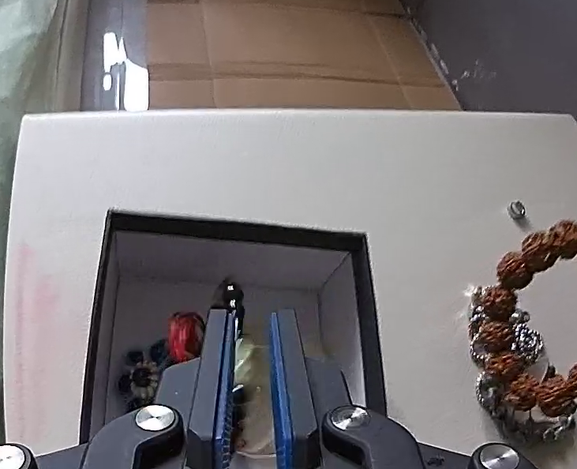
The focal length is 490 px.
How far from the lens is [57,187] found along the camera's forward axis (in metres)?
0.233

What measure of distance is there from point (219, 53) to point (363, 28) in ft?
1.267

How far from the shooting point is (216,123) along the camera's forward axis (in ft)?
0.918

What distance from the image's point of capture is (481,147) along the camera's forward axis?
326mm

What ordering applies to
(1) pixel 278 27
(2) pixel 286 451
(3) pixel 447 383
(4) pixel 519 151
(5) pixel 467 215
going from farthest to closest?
(1) pixel 278 27 > (4) pixel 519 151 > (5) pixel 467 215 > (3) pixel 447 383 > (2) pixel 286 451

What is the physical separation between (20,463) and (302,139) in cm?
25.1

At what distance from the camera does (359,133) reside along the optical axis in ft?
0.996

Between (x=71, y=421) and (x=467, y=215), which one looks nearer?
(x=71, y=421)

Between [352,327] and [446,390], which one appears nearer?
[352,327]

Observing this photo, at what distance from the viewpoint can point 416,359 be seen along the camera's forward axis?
23.8 cm

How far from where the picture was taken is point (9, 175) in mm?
240

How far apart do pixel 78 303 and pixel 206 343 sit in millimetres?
130

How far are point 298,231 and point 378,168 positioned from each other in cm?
12.0

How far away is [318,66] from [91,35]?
49.1cm

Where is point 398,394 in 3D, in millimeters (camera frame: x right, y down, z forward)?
(54, 79, 226)

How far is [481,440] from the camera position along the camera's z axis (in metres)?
0.222

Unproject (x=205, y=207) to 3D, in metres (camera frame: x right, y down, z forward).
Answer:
(-0.043, -0.014, 0.251)

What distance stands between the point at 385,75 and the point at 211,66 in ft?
1.272

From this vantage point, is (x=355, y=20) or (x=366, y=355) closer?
(x=366, y=355)

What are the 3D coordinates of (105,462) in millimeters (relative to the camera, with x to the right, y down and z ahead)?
(-28, 36, 66)

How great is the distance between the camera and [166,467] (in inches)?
2.85

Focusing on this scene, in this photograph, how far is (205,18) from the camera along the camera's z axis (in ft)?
3.268

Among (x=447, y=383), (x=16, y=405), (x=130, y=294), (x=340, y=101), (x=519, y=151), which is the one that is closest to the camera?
(x=16, y=405)
